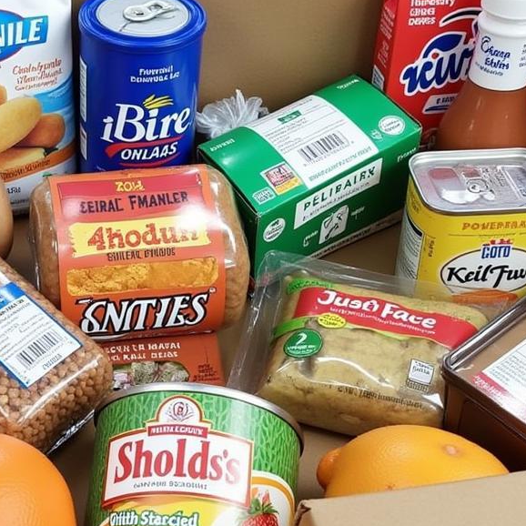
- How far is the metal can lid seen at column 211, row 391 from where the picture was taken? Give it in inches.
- It's 23.5in away.
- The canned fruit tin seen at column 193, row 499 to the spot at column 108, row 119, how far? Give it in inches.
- Straight line: 8.9in.
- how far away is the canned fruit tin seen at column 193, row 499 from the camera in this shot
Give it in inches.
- The depth is 22.6in.
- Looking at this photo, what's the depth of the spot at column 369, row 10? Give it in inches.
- The spot at column 369, row 10 sits about 30.1in away.
